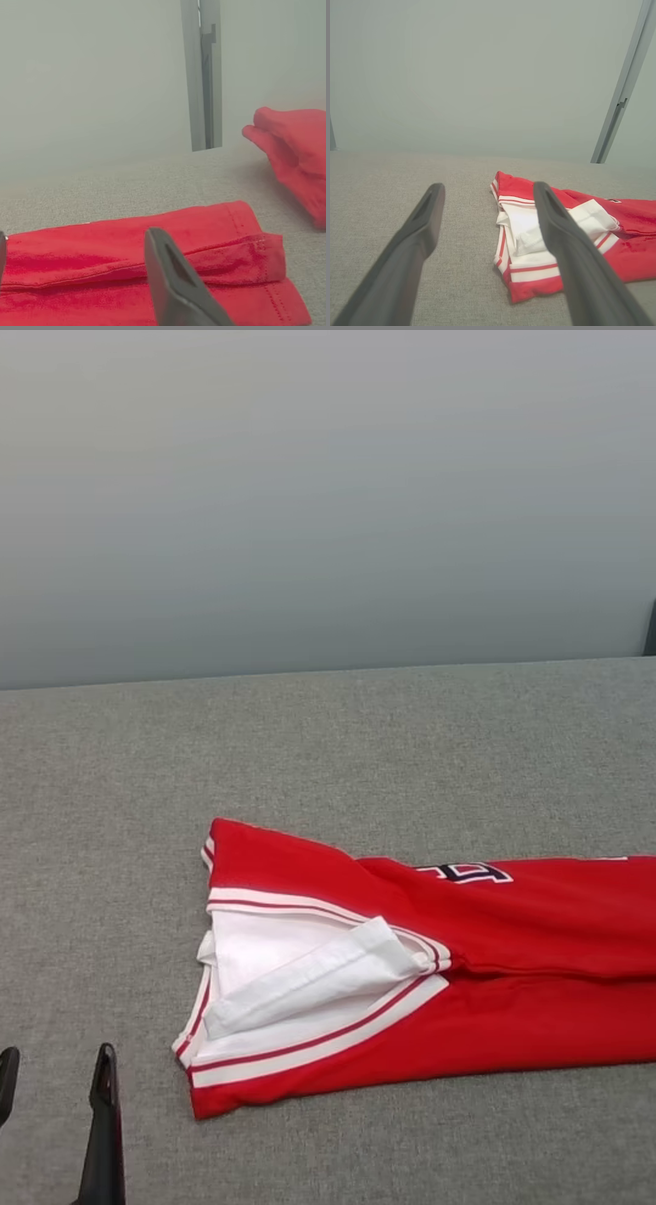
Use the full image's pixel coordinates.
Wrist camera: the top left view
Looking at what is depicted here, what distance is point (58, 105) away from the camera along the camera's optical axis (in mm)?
734

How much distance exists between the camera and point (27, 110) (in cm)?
72.4

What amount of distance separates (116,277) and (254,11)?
64.5 cm

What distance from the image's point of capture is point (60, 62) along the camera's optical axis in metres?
0.709

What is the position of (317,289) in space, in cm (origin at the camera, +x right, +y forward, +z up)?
(10.3, 25.8, -8.7)

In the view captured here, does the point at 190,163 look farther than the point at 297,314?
Yes

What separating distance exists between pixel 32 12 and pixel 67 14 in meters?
0.070

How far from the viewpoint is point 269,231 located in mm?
317

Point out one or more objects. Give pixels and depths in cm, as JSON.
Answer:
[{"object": "garment", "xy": [77, 280], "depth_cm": 24.0}]

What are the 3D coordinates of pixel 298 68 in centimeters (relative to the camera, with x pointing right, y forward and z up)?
(25.5, 78.9, 18.0)

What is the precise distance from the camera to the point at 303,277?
0.267 m

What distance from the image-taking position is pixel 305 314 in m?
0.231

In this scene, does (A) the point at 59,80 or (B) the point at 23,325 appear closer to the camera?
(B) the point at 23,325

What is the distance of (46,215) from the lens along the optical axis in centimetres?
37.8

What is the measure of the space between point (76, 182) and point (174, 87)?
376mm

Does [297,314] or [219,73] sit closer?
[297,314]

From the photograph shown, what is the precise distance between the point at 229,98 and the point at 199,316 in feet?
2.428

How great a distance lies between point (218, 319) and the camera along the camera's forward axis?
77mm
